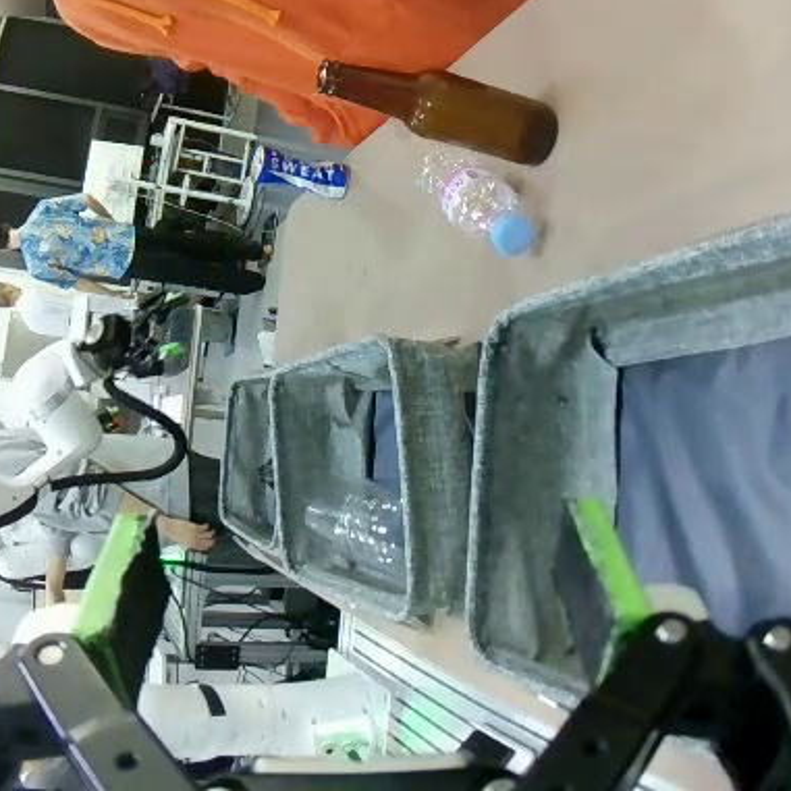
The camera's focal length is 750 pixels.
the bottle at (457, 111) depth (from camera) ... 54.1cm
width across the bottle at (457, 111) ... 5.1cm
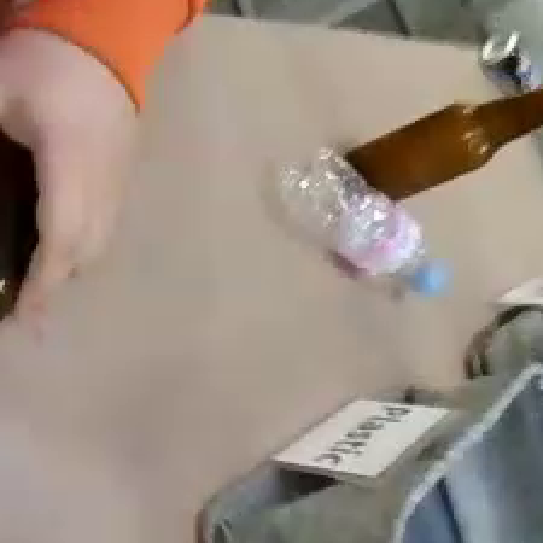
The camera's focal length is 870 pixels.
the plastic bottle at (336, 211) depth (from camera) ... 61.5cm
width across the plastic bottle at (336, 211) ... 5.5cm
